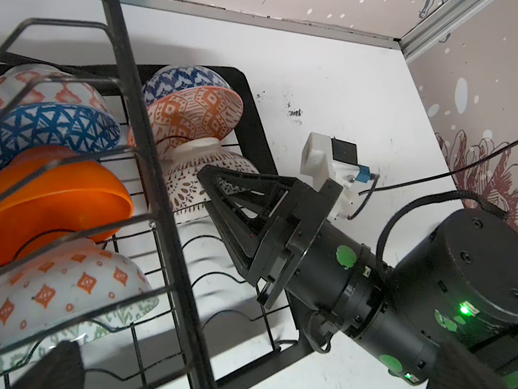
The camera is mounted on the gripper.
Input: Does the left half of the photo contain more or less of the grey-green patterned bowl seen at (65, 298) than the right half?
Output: More
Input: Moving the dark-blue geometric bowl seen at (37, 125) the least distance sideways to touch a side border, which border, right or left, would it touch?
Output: Left
